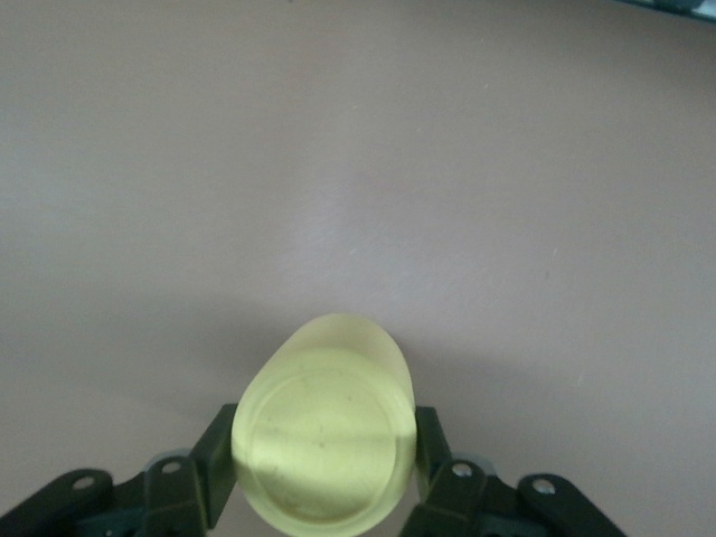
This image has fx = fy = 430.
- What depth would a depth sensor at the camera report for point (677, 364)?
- 27.0 cm
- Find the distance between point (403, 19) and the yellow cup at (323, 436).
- 28.1 cm
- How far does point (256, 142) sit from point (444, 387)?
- 20.2 cm
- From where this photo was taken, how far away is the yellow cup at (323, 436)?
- 12.5 cm
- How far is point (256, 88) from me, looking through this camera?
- 29.3 cm
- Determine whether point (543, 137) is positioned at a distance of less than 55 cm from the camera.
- Yes
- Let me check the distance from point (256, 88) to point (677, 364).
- 32.7 cm
